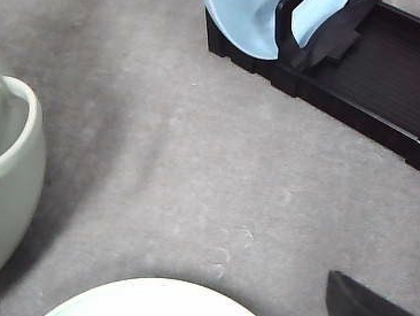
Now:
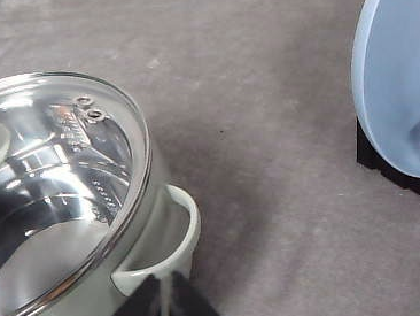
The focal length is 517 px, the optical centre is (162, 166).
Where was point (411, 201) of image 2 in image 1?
[258, 85]
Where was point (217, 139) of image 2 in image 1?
[68, 36]
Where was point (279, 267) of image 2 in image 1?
[137, 160]
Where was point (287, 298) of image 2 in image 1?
[145, 188]
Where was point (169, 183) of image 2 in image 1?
[4, 74]
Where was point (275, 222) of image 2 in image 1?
[132, 116]
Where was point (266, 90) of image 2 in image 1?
out of view
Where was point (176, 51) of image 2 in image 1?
out of view
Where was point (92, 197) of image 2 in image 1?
out of view
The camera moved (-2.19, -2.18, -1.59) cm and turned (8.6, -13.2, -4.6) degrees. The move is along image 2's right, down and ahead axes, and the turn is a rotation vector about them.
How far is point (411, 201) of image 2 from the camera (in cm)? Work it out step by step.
Same point in image 1: (258, 85)
Lens distortion: small
With the camera's turn undone = (258, 85) rotated by (-8.6, 13.2, 4.6) degrees = (391, 174)
Parallax in y = 174 − 201 = -27 px
Pixels from centre = 174 − 166 = 8 px
Depth = (focal length × move down − pixels from centre × move ahead) ÷ parallax = (517 × (-2.18) − 8 × (-1.59)) ÷ (-27) = (-1127.06 − (-12.72)) ÷ (-27) = -1114.34 ÷ (-27) = 41.3 cm
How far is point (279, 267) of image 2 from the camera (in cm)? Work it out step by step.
Same point in image 1: (137, 160)
Lens distortion: small
With the camera's turn undone = (137, 160) rotated by (-8.6, 13.2, 4.6) degrees = (255, 242)
Parallax in y = 242 − 267 = -25 px
Pixels from centre = 242 − 166 = 76 px
Depth = (focal length × move down − pixels from centre × move ahead) ÷ parallax = (517 × (-2.18) − 76 × (-1.59)) ÷ (-25) = (-1127.06 − (-120.84)) ÷ (-25) = -1006.22 ÷ (-25) = 40.2 cm
